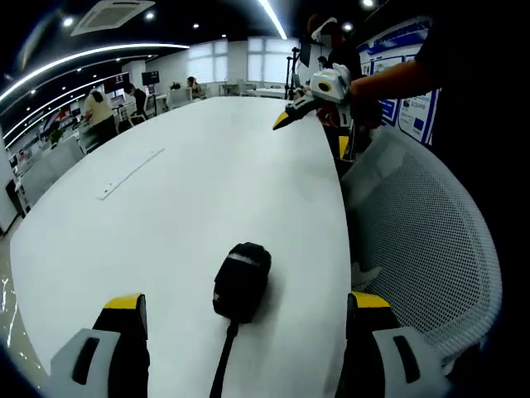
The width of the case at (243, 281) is 5.0 centimetres.
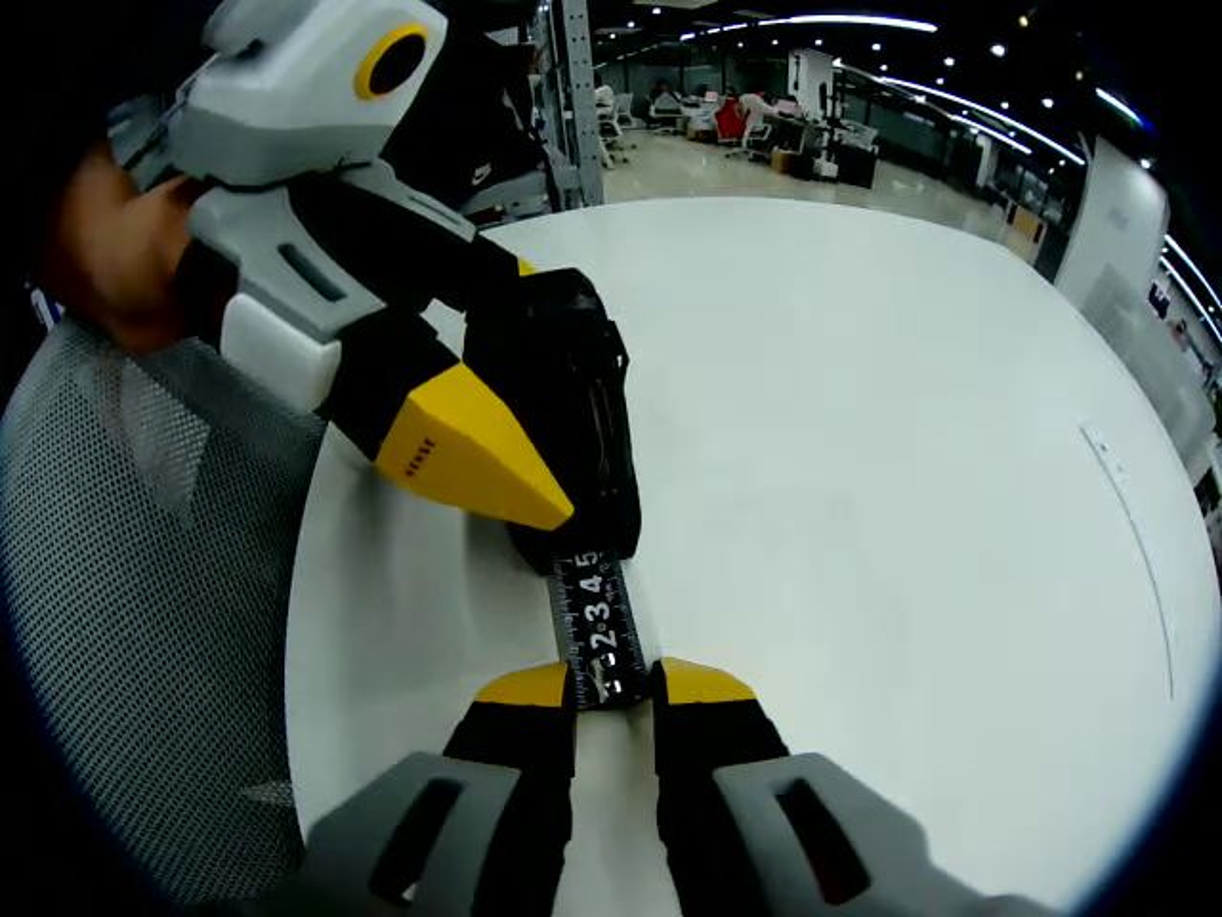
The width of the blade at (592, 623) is 2.2 centimetres.
